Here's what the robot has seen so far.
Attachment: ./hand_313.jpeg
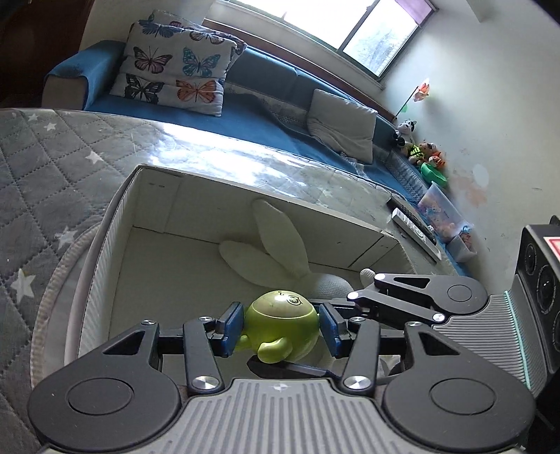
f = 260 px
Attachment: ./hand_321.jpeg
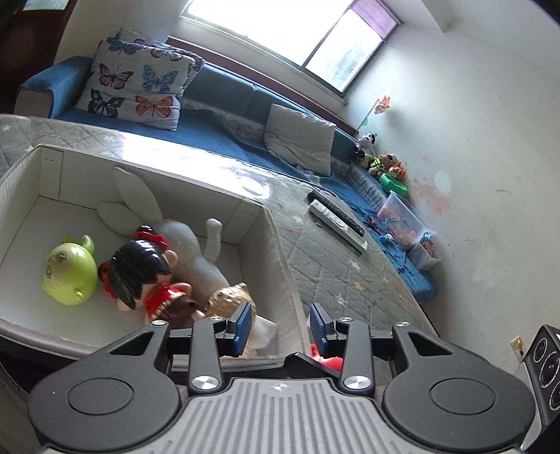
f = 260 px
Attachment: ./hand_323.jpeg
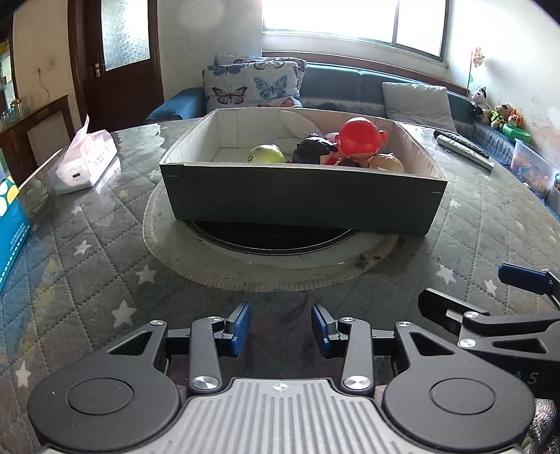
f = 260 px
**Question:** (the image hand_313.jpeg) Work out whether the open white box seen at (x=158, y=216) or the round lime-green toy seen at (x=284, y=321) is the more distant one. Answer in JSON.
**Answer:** {"value": "open white box"}

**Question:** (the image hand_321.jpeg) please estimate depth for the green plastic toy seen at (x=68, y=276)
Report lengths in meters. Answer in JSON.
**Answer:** {"value_m": 0.134}

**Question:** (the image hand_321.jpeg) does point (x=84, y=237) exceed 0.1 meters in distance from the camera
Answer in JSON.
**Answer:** {"value": true}

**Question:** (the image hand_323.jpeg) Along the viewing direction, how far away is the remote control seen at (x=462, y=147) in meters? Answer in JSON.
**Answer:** {"value_m": 0.464}

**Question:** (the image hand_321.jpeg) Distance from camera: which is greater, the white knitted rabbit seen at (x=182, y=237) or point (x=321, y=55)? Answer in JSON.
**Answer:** {"value": "point (x=321, y=55)"}

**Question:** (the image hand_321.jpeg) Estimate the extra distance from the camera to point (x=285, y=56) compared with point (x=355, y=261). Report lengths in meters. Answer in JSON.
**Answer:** {"value_m": 1.610}

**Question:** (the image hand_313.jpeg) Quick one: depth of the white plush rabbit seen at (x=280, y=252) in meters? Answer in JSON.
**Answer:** {"value_m": 0.218}

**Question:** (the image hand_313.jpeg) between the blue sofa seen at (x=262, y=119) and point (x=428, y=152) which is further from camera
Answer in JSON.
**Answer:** {"value": "point (x=428, y=152)"}

